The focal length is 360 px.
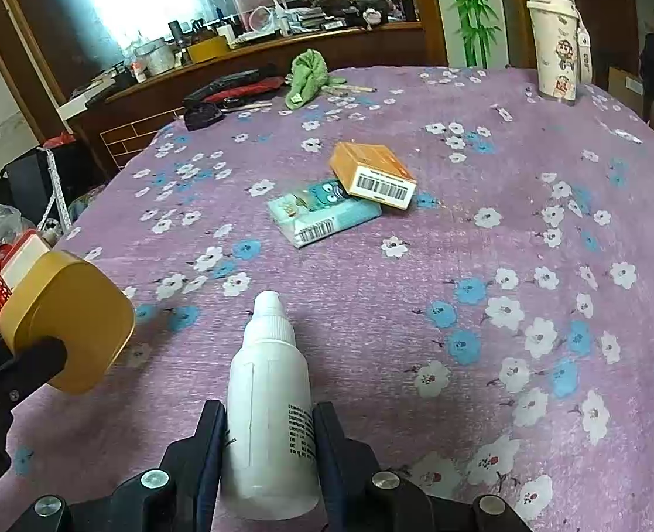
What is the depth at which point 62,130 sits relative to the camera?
1.177 metres

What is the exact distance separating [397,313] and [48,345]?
0.188 meters

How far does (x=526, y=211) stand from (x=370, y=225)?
5.22 inches

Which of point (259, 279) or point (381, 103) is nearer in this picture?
point (259, 279)

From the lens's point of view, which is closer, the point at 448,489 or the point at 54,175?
the point at 448,489

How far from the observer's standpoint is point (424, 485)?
133 mm

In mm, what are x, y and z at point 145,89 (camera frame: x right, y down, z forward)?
(-507, -550, 885)

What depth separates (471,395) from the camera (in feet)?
0.528

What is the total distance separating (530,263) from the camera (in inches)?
8.62

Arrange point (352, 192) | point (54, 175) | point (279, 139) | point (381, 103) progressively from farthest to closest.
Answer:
1. point (54, 175)
2. point (381, 103)
3. point (279, 139)
4. point (352, 192)

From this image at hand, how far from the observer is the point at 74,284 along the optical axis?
0.142 metres

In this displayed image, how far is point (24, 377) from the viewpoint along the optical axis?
0.356 ft

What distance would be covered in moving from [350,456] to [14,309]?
16.2 centimetres

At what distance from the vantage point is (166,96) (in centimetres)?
89.2

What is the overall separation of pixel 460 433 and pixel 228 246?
8.67 inches

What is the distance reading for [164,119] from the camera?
95.2 centimetres

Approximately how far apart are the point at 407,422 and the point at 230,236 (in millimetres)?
207

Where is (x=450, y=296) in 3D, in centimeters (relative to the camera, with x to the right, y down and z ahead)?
(7.6, 1.7, 21.0)

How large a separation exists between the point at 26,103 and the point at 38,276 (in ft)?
5.038

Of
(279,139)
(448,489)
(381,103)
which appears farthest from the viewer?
(381,103)

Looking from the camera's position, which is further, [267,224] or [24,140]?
[24,140]

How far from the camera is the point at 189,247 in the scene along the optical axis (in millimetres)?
295

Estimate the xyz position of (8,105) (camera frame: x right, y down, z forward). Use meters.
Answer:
(-1.420, -0.856, 1.070)
